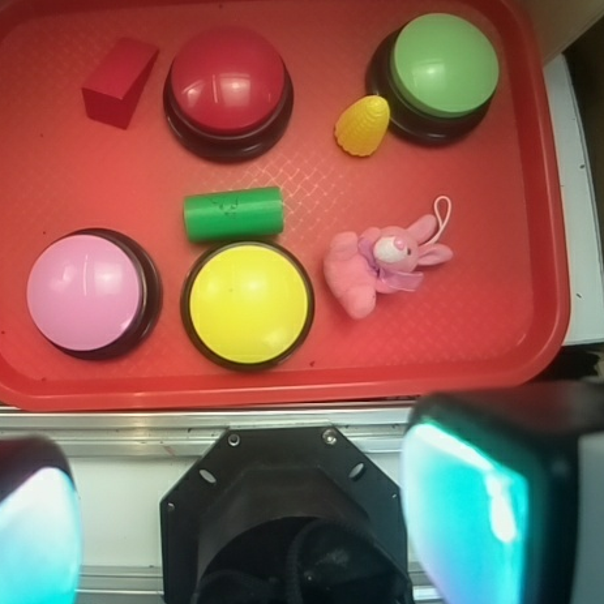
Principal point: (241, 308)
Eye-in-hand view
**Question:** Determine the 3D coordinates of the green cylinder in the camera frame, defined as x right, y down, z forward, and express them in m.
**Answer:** -0.005, -0.061, 0.277

